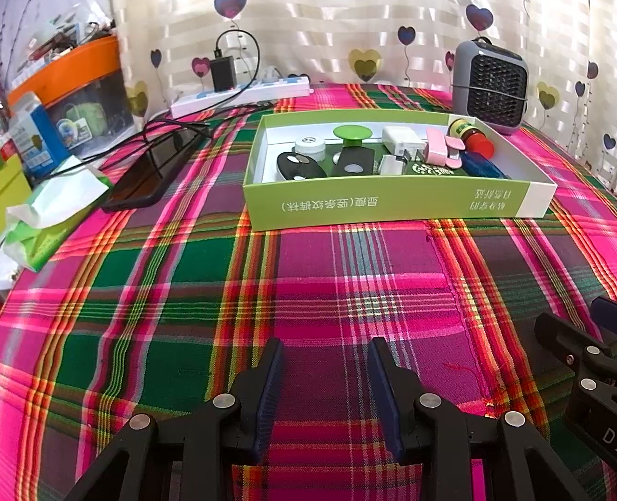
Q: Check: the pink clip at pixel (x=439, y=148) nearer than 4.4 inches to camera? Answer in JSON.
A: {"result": false}
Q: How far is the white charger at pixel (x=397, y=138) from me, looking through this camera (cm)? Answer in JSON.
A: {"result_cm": 23.9}
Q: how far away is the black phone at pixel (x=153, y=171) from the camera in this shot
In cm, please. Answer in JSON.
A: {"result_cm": 26.2}
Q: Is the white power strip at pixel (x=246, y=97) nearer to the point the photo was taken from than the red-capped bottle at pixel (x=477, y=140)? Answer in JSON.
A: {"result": false}
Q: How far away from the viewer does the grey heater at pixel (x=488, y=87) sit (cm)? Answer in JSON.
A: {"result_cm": 28.1}
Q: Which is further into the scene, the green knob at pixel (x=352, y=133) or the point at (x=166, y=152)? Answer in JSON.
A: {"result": "point at (x=166, y=152)"}
